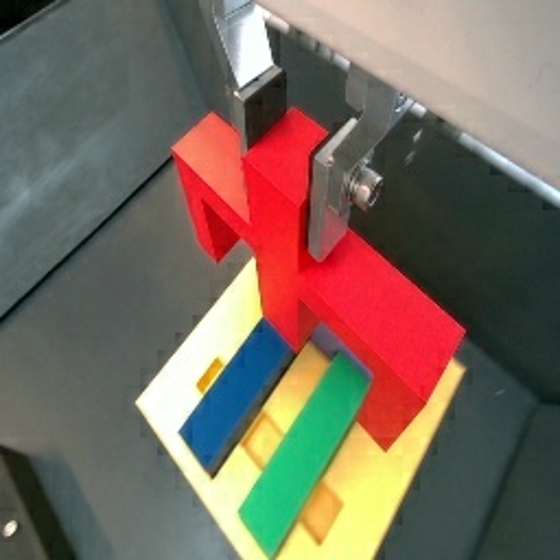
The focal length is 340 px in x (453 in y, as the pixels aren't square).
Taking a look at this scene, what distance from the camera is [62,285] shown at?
46.2 cm

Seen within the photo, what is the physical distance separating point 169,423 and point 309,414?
0.136 meters

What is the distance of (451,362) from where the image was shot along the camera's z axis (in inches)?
13.20

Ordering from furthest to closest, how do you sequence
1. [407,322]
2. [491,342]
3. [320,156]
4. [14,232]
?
[14,232] > [491,342] > [407,322] > [320,156]

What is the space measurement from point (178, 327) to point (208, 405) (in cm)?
14.3

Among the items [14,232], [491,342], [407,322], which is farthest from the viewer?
[14,232]

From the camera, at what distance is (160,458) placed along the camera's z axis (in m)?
0.367

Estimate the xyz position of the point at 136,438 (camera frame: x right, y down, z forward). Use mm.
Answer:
(-152, 133, 377)

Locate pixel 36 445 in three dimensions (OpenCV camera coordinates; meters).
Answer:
(-0.267, 0.140, 0.380)

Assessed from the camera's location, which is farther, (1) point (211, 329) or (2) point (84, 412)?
(2) point (84, 412)

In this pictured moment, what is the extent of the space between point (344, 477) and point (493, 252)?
0.214m

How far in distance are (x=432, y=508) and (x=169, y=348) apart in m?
0.314

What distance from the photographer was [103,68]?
1.619 ft

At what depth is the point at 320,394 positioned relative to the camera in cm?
30.3

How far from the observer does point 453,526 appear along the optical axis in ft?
1.075

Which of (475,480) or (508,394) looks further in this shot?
(508,394)

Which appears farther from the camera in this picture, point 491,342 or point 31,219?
point 31,219

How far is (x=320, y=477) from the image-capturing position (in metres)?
0.284

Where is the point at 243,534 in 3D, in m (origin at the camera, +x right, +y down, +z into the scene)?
(-0.025, 0.162, 0.286)

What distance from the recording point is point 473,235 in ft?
1.094

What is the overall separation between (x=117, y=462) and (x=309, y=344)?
23.0 cm

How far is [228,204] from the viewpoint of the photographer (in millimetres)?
175

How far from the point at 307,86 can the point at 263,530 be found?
1.250ft
